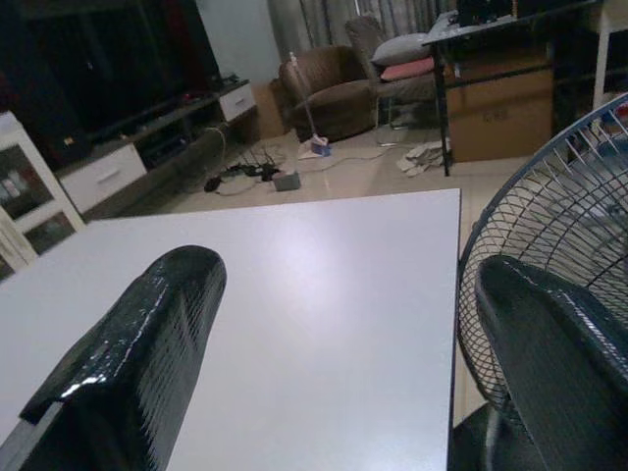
camera depth of pixel [157, 274] ... 80 mm
viewer distance to pixel [430, 373] ... 295 mm
pixel [524, 266] range from camera ... 86 mm
distance camera to pixel [520, 348] ... 82 mm
pixel [434, 417] distance to camera ... 265 mm
point-to-point distance pixel [430, 373]–pixel [118, 320] ... 272 mm
distance from camera to pixel [428, 313] ... 344 mm
